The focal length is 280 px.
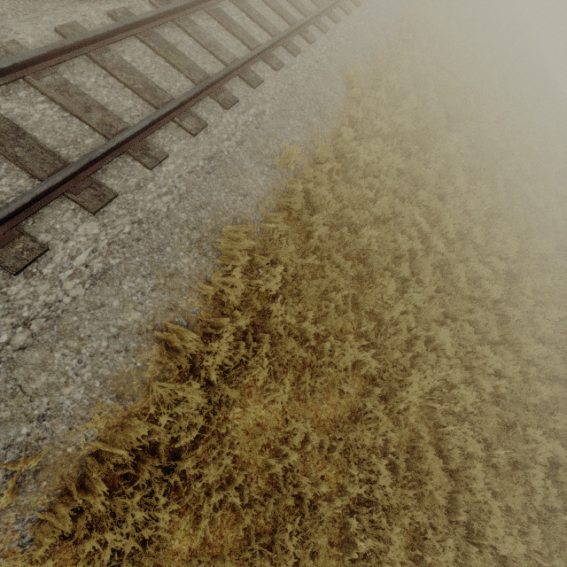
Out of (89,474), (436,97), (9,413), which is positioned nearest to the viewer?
(9,413)

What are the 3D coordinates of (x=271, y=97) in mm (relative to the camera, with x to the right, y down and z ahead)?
(-259, -4045, 6148)

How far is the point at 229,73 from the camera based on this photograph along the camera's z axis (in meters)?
5.57

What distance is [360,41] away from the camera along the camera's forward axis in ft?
31.2

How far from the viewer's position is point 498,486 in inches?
213

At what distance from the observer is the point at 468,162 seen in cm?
998

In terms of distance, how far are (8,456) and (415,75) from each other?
14258mm

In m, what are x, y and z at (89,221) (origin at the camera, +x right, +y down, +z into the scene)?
(-2.43, -0.78, 3.55)

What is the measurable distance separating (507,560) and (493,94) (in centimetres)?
1915

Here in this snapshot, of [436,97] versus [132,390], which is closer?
[132,390]

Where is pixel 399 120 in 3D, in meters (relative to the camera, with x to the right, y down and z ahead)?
(3.45, -4.85, 8.45)

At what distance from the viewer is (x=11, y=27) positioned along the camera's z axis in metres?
4.11

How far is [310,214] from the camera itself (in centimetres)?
626

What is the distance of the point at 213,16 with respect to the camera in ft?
20.3

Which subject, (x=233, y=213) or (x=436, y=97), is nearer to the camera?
(x=233, y=213)

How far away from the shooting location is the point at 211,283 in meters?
4.27

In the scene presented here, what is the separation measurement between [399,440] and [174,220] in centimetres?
536

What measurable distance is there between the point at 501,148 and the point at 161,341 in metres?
14.8

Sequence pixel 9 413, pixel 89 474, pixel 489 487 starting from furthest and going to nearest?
1. pixel 489 487
2. pixel 89 474
3. pixel 9 413

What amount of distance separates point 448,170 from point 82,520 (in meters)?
11.3

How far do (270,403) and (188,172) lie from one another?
152 inches

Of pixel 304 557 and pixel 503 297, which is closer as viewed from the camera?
pixel 304 557

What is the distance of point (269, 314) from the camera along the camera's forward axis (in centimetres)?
477
